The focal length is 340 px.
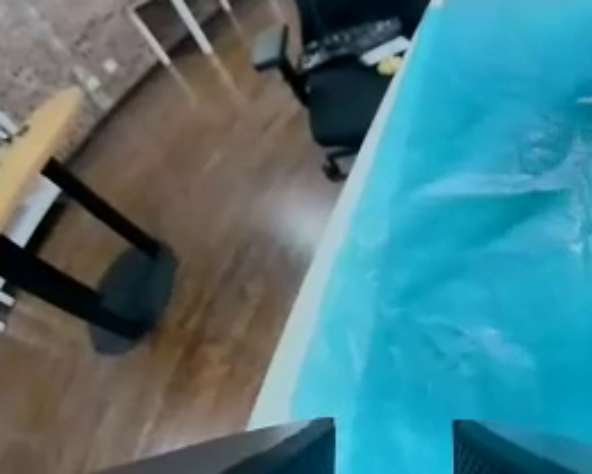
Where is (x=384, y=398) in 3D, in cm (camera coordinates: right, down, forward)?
(4.1, 8.1, 15.7)

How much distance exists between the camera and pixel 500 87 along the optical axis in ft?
0.770

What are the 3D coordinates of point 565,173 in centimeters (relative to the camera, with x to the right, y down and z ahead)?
(16.9, -4.4, 17.3)

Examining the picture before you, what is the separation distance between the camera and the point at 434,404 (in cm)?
14.4

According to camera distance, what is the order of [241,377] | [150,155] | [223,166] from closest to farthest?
[241,377] < [223,166] < [150,155]

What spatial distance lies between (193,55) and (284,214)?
2603 millimetres

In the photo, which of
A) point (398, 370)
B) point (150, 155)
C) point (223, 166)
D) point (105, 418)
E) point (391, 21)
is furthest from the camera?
point (150, 155)

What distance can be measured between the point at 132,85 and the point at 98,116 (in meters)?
0.473

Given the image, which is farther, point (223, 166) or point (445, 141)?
point (223, 166)

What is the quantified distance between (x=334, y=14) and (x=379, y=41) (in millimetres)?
169

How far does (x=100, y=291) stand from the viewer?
5.507 ft

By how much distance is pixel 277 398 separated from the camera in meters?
0.182

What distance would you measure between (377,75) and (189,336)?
1101 mm

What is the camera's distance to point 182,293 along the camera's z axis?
1.421 m

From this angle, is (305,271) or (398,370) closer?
(398,370)

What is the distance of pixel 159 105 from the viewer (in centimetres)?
274.2

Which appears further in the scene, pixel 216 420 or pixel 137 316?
pixel 137 316

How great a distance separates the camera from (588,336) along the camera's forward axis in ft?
0.401

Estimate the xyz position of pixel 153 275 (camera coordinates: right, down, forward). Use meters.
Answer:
(-0.642, 0.167, 1.546)

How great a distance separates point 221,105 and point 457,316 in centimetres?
233.4

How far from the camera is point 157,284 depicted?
1.500m

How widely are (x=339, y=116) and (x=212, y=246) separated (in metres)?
0.867

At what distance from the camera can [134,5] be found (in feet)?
9.478
